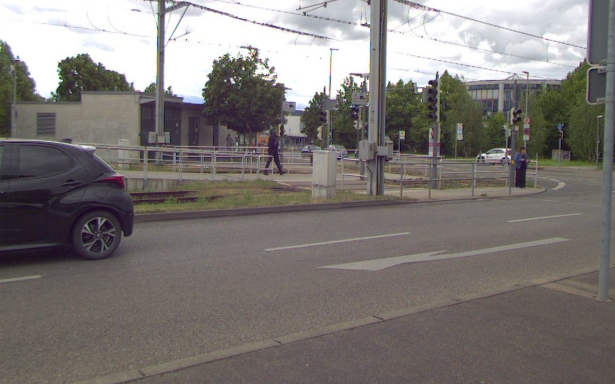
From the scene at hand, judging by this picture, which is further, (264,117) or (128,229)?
(264,117)

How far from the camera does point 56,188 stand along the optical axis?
6.48m

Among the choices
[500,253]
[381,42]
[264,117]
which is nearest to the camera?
[500,253]

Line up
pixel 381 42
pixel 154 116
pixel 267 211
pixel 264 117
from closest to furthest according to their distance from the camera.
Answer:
pixel 267 211 → pixel 381 42 → pixel 154 116 → pixel 264 117

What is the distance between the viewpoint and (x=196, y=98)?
1401 inches

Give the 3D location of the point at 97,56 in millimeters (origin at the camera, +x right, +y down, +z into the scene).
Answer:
(-21118, -13020, 52666)

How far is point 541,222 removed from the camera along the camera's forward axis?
10.9 metres

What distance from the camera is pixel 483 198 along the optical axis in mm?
14787

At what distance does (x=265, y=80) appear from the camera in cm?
3677

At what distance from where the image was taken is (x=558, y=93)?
7069cm

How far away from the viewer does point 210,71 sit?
3585cm

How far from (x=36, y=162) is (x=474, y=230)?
22.9 feet

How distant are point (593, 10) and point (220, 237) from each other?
18.2ft

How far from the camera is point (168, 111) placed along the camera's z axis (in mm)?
33479

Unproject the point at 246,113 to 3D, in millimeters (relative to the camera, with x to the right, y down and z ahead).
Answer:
(-4018, -5002, 35424)

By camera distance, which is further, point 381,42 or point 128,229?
point 381,42

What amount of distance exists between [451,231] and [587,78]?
447cm

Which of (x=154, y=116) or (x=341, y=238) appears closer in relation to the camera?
(x=341, y=238)

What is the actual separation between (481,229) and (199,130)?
31.0m

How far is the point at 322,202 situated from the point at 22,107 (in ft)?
84.2

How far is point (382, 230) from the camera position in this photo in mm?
9390

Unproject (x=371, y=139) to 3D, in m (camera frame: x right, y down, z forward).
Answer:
(1.72, -1.40, 15.05)

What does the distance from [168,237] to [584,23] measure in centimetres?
598
